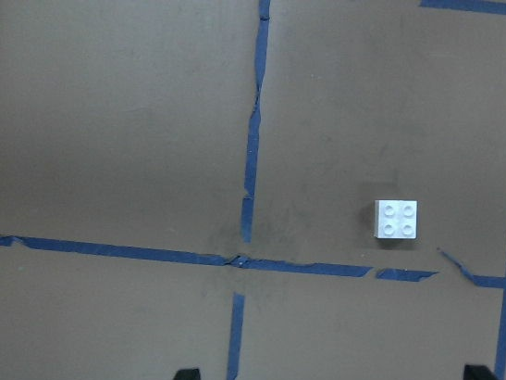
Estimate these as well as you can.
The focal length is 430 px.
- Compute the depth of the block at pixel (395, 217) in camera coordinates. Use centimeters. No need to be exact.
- 36 cm.
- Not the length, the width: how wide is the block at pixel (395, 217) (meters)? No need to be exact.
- Around 0.03 m, I'd say.
